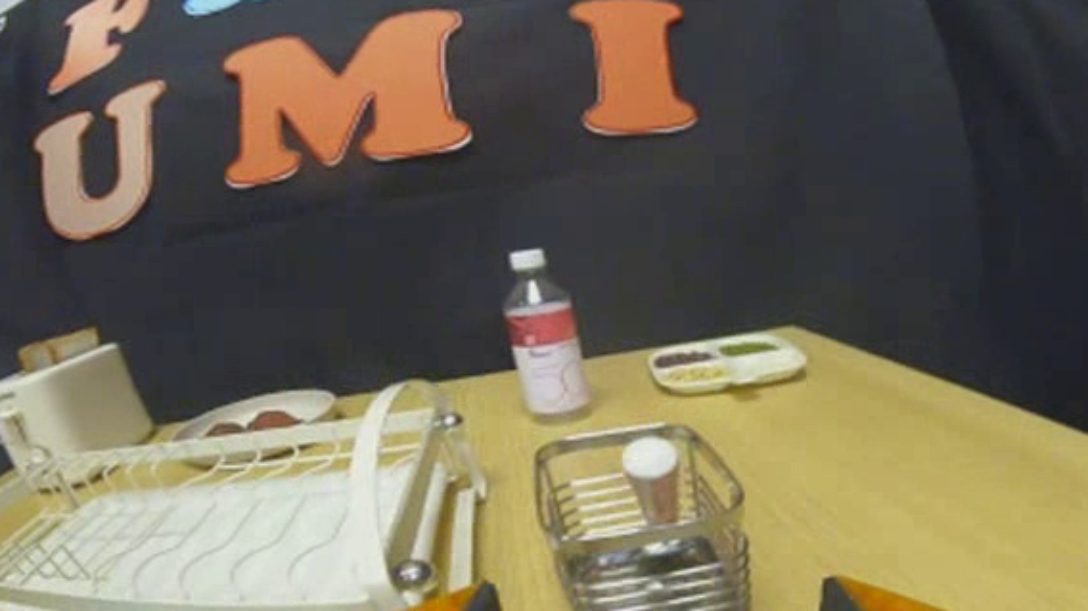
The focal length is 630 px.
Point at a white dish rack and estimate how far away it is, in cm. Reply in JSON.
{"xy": [202, 537], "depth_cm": 37.1}
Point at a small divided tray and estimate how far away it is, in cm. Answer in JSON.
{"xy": [728, 362], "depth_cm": 65.2}
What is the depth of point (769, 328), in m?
0.878
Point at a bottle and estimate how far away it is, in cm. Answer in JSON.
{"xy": [546, 339], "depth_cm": 54.3}
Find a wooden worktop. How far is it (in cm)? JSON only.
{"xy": [1025, 527], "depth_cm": 30.6}
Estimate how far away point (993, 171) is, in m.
0.806
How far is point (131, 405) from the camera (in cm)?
61.3
